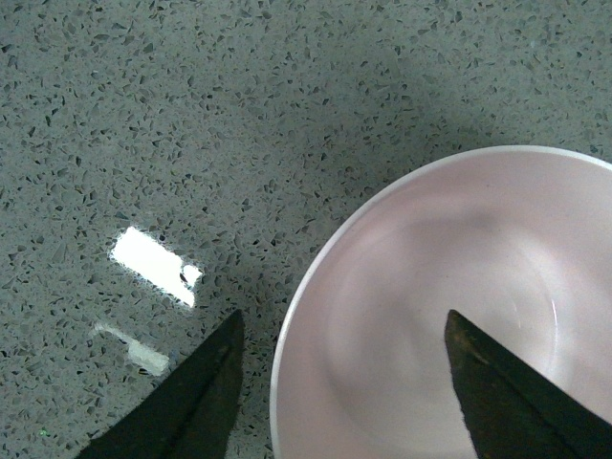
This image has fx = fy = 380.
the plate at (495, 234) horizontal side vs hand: right
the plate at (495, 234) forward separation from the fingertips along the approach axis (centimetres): 4
